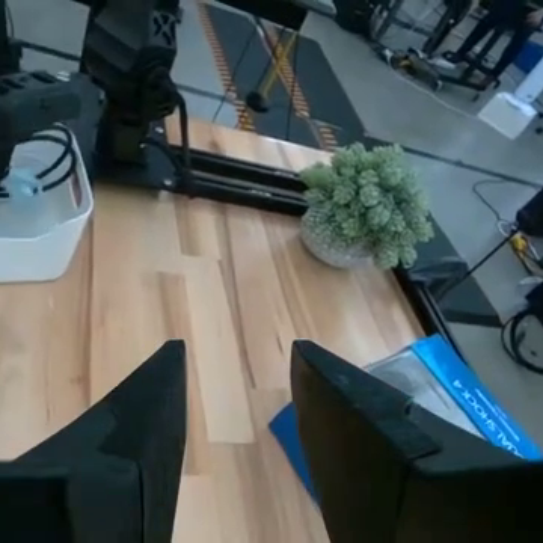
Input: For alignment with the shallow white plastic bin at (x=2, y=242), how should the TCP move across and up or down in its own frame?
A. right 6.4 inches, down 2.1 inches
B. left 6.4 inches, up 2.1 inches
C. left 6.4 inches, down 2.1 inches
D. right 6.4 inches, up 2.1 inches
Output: C
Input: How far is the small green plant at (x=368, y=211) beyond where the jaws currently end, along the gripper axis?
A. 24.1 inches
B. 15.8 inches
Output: B
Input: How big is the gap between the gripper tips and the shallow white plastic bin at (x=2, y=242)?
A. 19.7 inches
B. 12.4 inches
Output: B
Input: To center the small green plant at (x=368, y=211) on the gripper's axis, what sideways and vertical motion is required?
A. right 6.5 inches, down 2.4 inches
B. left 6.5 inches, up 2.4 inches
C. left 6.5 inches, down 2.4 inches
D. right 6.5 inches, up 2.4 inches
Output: A
